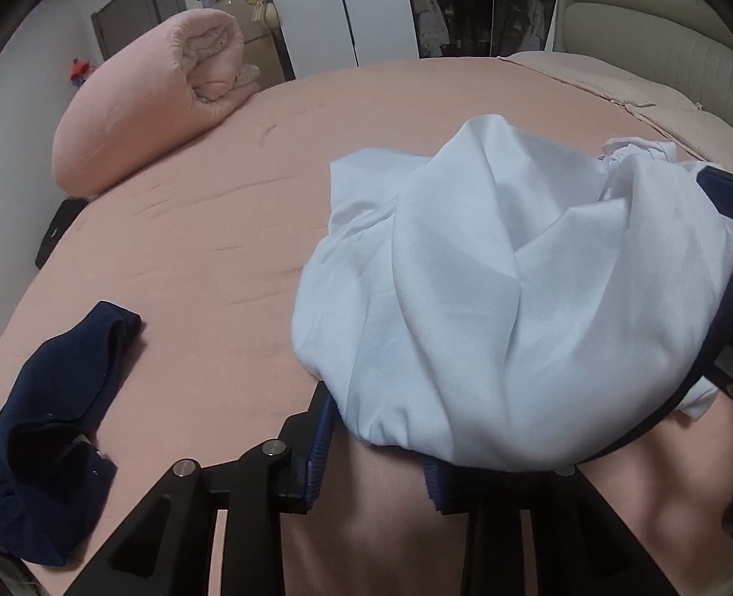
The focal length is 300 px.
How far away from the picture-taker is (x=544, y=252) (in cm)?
7.6

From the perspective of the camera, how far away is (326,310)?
0.132m

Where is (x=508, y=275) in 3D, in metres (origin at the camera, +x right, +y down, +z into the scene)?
(0.041, -0.007, 0.081)

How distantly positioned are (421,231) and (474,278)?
26 mm

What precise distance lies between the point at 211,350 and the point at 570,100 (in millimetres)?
705

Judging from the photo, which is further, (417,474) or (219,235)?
(219,235)

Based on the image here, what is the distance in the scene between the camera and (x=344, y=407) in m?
0.102

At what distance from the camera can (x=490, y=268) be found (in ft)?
0.276

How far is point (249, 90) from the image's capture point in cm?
80.4

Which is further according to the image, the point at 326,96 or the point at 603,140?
the point at 326,96

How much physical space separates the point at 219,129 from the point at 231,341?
25.49 inches

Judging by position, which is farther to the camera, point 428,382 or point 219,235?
point 219,235

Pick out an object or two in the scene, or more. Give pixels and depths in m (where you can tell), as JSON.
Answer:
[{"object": "pink bed", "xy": [205, 250], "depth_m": 0.225}, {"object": "rolled pink quilt", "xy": [151, 98]}, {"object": "navy garment", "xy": [57, 447]}]

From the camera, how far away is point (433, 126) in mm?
321

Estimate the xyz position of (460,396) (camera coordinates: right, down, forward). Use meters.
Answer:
(0.022, 0.023, 0.066)

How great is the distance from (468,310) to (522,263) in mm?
23

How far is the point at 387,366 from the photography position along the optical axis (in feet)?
0.309

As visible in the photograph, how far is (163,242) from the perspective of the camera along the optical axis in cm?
25.8
